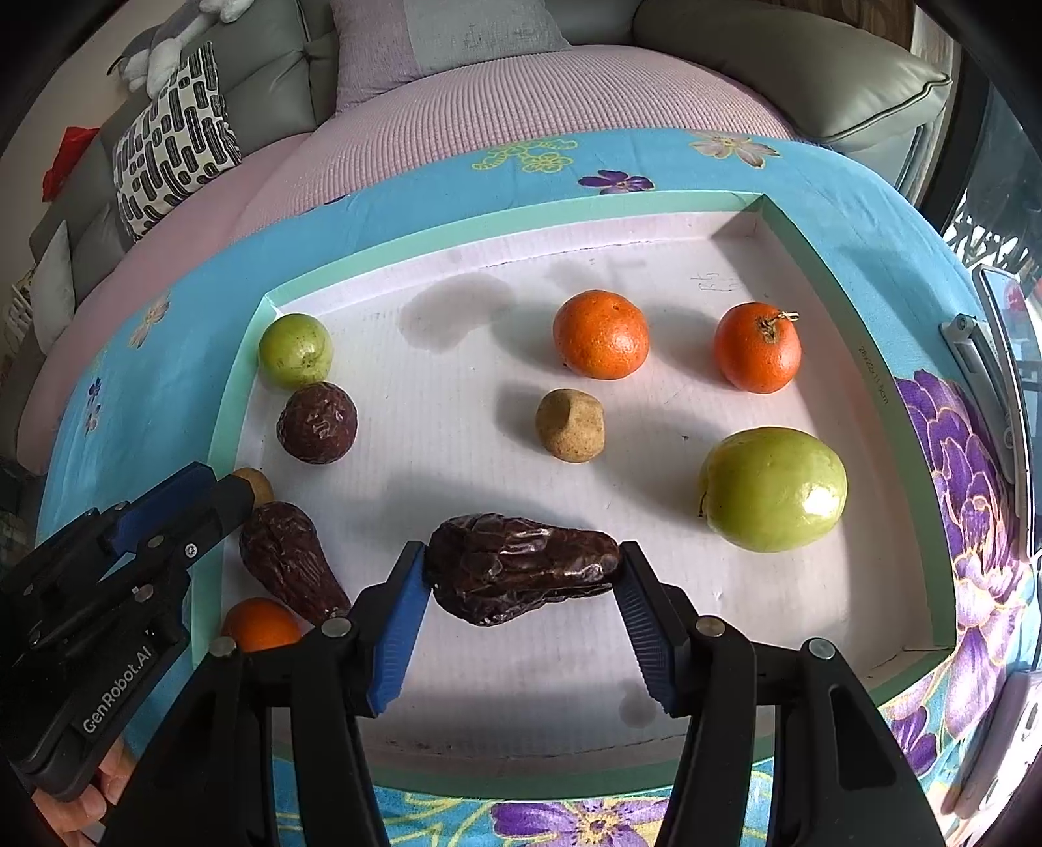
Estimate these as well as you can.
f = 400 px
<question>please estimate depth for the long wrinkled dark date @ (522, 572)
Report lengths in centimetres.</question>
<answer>9.9</answer>
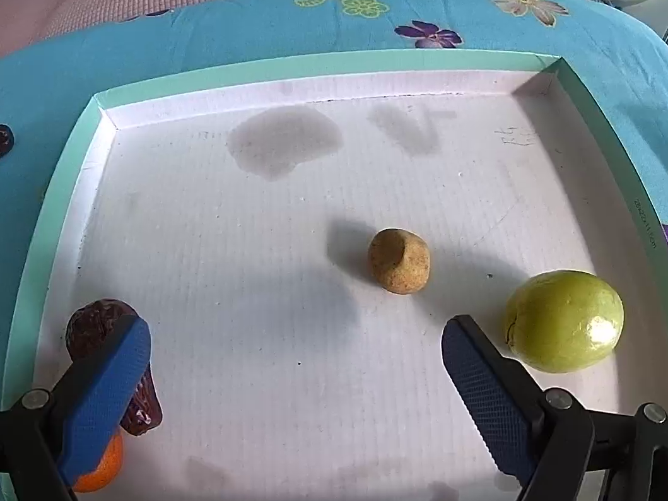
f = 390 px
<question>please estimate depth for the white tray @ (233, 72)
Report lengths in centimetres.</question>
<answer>20.1</answer>
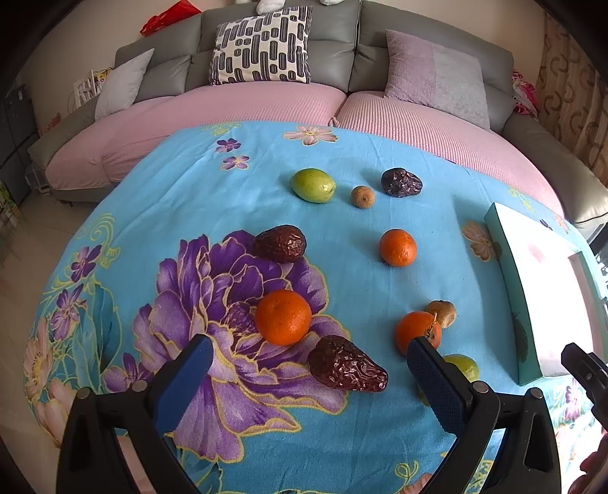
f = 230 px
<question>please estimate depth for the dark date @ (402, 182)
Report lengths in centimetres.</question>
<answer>24.3</answer>
